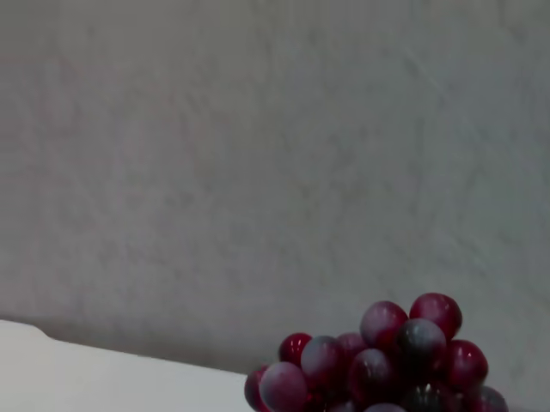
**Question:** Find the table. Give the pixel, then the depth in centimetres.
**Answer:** (85, 378), 50.9cm

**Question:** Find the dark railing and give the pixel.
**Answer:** no dark railing visible

